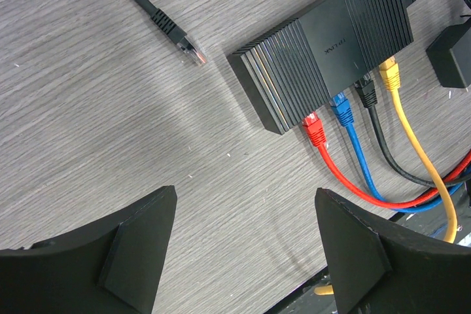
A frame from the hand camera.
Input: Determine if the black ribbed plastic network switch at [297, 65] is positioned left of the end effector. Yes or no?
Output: No.
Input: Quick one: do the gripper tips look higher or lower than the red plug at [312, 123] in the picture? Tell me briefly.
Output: In the picture, the gripper tips appear lower than the red plug at [312, 123].
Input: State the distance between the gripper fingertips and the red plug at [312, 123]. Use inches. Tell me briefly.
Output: The fingertips are 4.2 inches from the red plug at [312, 123].
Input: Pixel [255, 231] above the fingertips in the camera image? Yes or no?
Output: No.
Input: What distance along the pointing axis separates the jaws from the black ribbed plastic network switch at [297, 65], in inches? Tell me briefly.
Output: It's 3.8 inches.
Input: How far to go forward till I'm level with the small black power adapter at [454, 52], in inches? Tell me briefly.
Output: Estimated 6.0 inches.
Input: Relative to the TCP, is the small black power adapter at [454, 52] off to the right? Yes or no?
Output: Yes.
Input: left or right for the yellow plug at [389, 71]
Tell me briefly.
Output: Easy: right.
